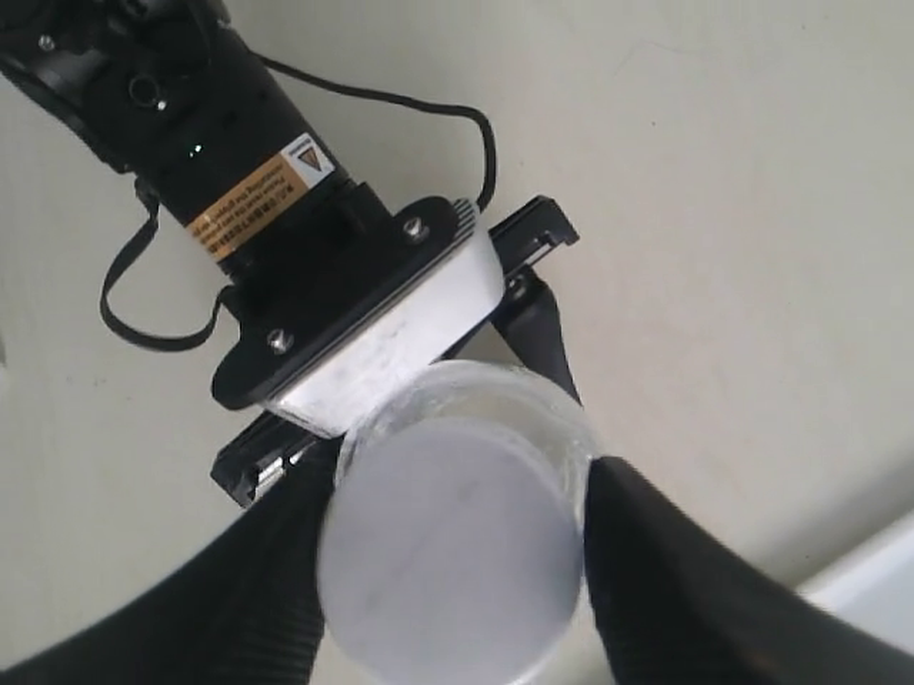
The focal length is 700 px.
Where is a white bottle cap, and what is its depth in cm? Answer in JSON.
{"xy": [452, 557], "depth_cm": 10.1}
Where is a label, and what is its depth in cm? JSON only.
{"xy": [283, 179], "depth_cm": 23.4}
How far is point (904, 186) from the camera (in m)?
0.335
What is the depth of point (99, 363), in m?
0.359
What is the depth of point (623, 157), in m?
0.350
